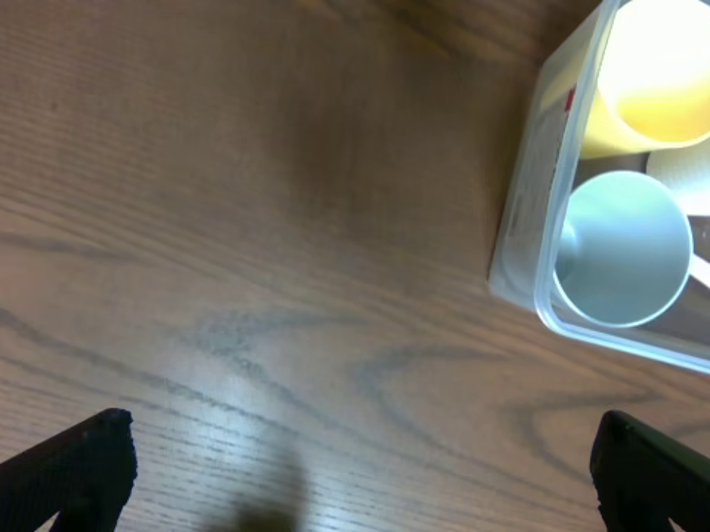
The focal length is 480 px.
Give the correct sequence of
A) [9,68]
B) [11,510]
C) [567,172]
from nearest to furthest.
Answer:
[11,510] → [567,172] → [9,68]

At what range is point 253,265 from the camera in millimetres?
303

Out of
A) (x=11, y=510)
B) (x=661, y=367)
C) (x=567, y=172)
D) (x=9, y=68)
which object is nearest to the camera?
(x=11, y=510)

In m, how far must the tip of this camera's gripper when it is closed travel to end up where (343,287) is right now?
0.214

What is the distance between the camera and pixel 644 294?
0.810 ft

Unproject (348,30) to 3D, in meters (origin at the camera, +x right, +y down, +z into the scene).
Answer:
(-0.004, -0.150, 0.304)

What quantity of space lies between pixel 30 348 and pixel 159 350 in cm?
7.6

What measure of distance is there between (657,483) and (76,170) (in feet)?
1.051

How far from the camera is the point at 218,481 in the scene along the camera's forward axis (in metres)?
0.305

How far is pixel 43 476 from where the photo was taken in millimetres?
71

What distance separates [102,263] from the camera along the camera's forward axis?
29.4cm

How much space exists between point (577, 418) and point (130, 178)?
33.2cm

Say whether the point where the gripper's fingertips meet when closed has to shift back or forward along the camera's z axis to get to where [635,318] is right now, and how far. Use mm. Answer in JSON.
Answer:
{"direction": "forward", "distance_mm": 139}

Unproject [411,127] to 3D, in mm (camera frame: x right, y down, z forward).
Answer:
(37, -89, 310)

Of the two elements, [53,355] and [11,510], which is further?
[53,355]

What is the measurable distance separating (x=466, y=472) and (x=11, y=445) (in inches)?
11.35

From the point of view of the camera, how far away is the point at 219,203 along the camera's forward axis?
30.0 cm

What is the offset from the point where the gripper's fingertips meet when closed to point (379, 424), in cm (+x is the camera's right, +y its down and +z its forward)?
(1.7, 7.0, 21.8)

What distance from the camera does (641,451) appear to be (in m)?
0.077

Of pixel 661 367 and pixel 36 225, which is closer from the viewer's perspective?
pixel 36 225

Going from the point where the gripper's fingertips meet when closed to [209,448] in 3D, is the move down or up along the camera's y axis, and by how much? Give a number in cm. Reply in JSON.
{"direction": "down", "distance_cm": 8.2}

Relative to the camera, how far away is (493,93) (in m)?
0.314

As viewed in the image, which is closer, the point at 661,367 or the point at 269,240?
the point at 269,240

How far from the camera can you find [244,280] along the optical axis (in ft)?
0.993

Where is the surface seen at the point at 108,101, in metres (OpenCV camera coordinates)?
(-0.150, -0.101, 0.292)

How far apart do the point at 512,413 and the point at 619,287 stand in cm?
11.2

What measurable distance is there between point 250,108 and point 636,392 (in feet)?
1.056
